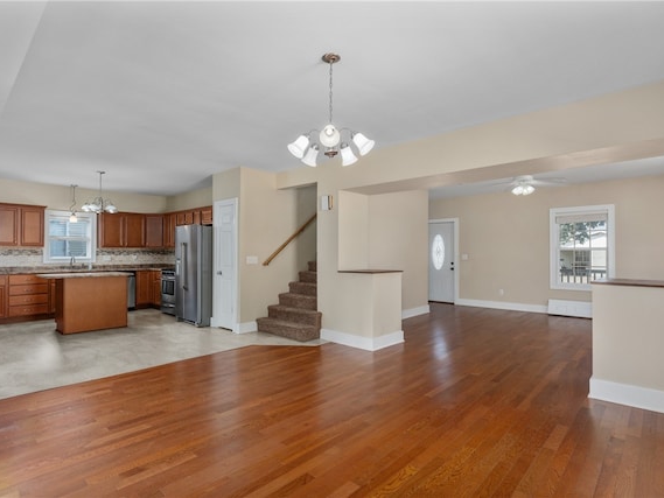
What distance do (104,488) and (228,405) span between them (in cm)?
115

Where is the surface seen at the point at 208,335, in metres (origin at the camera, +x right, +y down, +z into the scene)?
(-1.88, 1.31, 5.61)

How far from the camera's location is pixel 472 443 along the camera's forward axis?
2.46 m

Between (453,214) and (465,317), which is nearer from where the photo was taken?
(465,317)

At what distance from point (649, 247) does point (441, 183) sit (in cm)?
445

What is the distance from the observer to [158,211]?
8944 millimetres

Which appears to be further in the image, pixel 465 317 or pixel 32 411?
pixel 465 317

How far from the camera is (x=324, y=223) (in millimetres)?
5413

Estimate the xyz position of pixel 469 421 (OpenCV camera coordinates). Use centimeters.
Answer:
(102, 128, 279)

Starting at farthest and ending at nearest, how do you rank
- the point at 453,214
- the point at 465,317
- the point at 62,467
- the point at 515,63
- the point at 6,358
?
the point at 453,214
the point at 465,317
the point at 6,358
the point at 515,63
the point at 62,467

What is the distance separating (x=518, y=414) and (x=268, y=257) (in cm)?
426

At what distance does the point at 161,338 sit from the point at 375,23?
4.93 m

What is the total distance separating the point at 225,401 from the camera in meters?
3.11

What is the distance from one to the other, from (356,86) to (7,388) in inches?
161

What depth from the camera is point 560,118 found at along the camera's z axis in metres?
3.40

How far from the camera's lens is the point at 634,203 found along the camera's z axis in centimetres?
660

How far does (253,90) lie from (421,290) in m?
5.56

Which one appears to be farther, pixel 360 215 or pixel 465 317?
pixel 465 317

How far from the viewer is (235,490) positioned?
1937 millimetres

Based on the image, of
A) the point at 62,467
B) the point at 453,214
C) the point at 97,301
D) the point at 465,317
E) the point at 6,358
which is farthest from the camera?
the point at 453,214

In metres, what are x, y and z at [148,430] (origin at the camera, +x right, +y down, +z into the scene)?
(-1.29, 1.28, 2.59)

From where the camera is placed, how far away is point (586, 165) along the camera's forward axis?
3.72 metres

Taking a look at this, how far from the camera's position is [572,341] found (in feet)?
17.1
